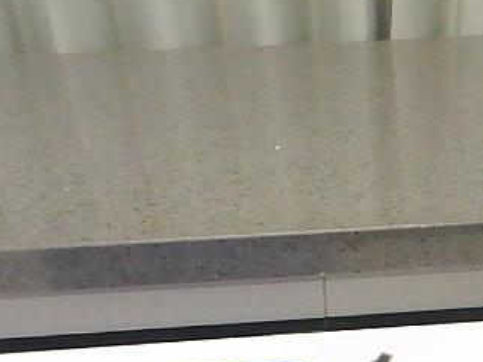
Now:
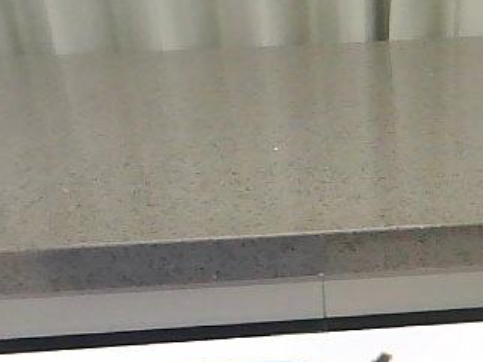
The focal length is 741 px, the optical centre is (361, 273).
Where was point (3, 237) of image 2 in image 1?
[4, 236]
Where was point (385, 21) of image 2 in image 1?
[386, 21]
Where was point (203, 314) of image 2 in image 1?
[204, 313]
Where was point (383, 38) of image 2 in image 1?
[384, 37]
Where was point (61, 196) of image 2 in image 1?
[62, 195]
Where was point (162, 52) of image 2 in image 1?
[163, 51]
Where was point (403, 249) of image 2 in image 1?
[404, 248]
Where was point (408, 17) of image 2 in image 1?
[409, 16]
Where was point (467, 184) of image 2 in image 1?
[468, 183]
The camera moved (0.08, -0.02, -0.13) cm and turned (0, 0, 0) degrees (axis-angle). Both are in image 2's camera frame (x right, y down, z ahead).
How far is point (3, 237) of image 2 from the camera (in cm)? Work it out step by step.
Match in image 1: (4, 236)
Lens distortion: small
With the camera's turn undone = (4, 236) rotated by (0, 0, 0) degrees = (4, 236)
Shift in x = 4 - 3 = 1 px, too small to triangulate
Depth ≈ 59.1 cm
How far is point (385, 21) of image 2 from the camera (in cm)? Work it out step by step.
Match in image 1: (386, 21)
Lens distortion: small
With the camera's turn undone = (386, 21) rotated by (0, 0, 0) degrees = (386, 21)
Shift in x = 386 - 385 = 1 px, too small to triangulate
Depth ≈ 115.0 cm
